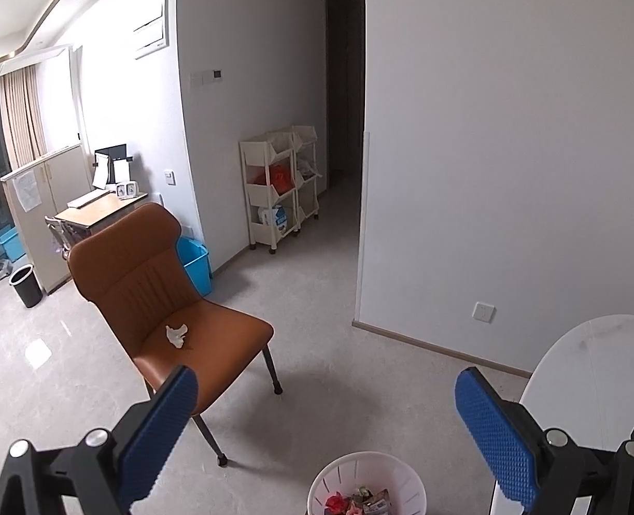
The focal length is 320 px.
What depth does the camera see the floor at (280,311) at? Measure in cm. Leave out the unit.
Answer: 185.3
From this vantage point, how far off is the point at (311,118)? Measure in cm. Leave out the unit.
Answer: 280.8
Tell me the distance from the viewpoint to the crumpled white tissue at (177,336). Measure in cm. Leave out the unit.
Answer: 103.7
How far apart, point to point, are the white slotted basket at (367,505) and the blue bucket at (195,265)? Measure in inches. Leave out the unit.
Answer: 62.3
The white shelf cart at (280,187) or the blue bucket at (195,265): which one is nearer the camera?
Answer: blue bucket
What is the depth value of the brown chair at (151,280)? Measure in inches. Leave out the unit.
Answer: 43.3
